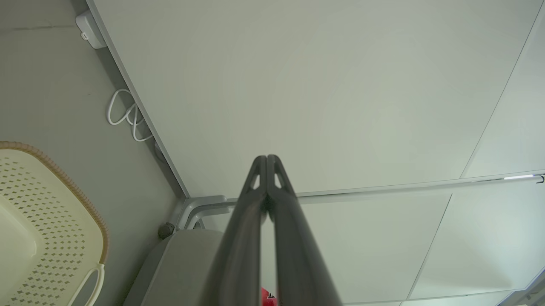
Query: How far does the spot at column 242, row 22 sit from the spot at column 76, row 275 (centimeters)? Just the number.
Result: 67.1
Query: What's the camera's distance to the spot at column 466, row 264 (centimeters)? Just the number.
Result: 115.4
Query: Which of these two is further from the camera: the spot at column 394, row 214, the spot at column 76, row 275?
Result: spot at column 394, row 214
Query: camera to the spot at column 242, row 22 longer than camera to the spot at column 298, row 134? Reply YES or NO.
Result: NO
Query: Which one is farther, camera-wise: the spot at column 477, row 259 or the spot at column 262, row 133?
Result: spot at column 477, row 259
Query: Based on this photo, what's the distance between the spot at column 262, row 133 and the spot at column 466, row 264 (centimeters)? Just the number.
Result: 143.6
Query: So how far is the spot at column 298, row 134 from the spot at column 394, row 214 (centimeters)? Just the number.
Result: 60.7
